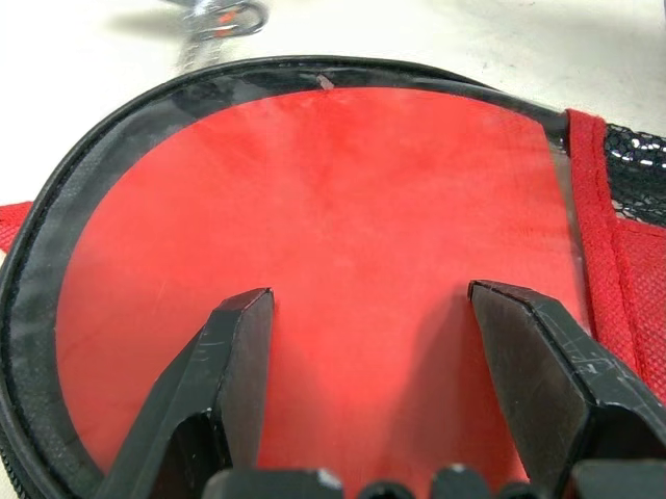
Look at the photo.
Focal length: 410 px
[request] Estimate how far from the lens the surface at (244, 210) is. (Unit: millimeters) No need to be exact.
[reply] 125
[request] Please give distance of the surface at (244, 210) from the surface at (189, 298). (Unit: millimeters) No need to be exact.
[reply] 32
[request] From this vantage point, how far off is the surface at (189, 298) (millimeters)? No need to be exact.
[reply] 109
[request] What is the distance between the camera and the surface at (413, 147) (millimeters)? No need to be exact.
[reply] 138
